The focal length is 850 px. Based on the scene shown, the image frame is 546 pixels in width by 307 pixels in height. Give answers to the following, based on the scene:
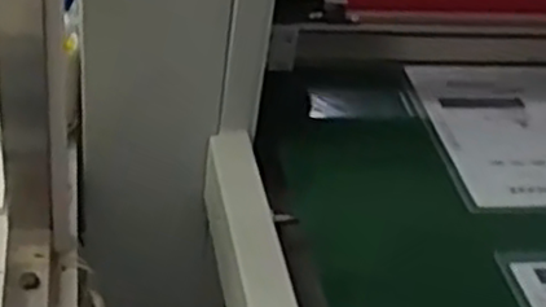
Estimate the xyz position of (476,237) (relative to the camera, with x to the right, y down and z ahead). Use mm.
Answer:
(224, 93, 954)

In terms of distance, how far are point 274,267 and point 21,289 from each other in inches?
7.89

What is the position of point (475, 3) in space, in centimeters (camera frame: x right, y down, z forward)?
(25.9, -19.2, 113.3)

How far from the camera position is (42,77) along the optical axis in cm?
62.5

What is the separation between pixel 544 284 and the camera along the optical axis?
76.4 centimetres

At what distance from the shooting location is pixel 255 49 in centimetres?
78.3

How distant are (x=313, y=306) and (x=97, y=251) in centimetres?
36.4

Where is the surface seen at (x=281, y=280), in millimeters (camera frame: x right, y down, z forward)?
(7, 100, 670)

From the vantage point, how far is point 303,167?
0.99 meters

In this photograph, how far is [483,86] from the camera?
1.00 metres

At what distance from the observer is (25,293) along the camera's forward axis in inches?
24.83

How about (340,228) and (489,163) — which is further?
(340,228)

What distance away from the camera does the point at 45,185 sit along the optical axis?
681mm

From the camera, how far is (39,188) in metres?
0.68

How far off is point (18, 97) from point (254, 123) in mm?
266

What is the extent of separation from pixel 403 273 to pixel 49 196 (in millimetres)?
448

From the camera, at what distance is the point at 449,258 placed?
0.96 m

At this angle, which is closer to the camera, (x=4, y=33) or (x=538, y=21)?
(x=4, y=33)

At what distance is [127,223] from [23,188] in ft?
1.02

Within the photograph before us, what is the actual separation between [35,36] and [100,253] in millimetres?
433

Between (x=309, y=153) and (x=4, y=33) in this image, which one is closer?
(x=4, y=33)

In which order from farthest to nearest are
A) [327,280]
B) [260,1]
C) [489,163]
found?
[327,280]
[489,163]
[260,1]

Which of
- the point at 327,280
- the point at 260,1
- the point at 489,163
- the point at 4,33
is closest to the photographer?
the point at 4,33
